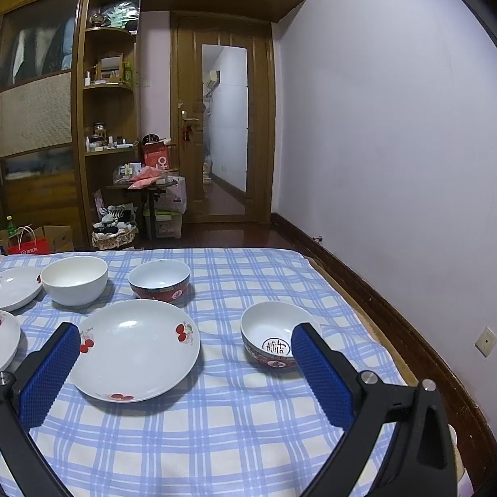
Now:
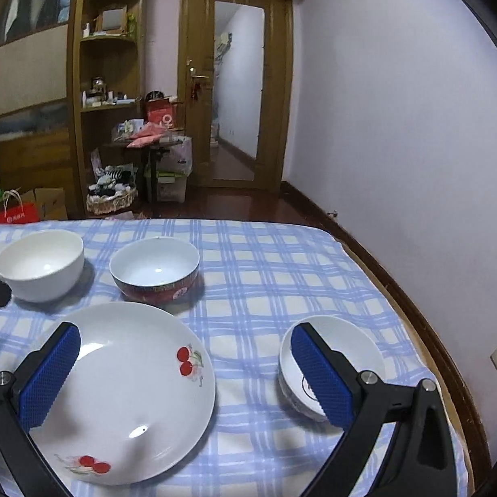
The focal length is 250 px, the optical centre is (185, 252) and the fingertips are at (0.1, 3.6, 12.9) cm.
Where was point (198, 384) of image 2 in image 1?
[189, 344]
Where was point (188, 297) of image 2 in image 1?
[183, 300]
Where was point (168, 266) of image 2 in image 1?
[168, 276]
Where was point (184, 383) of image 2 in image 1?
[180, 346]
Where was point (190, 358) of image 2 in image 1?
[184, 330]
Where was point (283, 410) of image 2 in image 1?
[250, 363]
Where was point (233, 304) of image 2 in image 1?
[215, 302]
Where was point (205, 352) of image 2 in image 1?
[195, 327]
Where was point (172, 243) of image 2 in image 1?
[171, 263]
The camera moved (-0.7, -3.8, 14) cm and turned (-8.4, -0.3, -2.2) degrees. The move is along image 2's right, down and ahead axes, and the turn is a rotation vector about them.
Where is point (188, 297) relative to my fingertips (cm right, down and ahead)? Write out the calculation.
In image 1: (183, 300)
Lens distortion: small
Without the rotation = (183, 300) rotated by (8.4, 0.3, 2.2) degrees = (183, 263)
Parallax in y = 263 - 297 = -34 px
Pixels from centre = 263 - 252 = 11 px
Depth = (focal length * move down - pixels from centre * move ahead) / parallax = (250 * (-3.8) - 11 * 14) / (-34) = (-950 - 154) / (-34) = -1104 / (-34) = 32.5 cm
Right of the camera = (x - centre x) * depth / focal length = (188 - 185) * 32.5 / 250 = 0.4 cm
Down from the camera = (y - centre y) * depth / focal length = (297 - 252) * 32.5 / 250 = 5.8 cm
From the fingertips = (right, down, depth) - fingertips = (0.4, 5.8, 32.5) - (0.1, 3.6, 12.9) = (0.3, 2.2, 19.6) cm
If I closed now, would that point be between the fingertips? no
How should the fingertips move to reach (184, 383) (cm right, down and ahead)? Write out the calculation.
In image 1: (180, 346)
Lens distortion: too large to triangulate
Estimated depth: about 20.5 cm
Right of the camera: about -0.1 cm
Down from the camera: about 11.9 cm
From the fingertips = (right, down, depth) - fingertips = (-0.1, 11.9, 20.5) - (0.1, 3.6, 12.9) = (-0.2, 8.3, 7.6) cm
If I closed now, would that point be between the fingertips? no
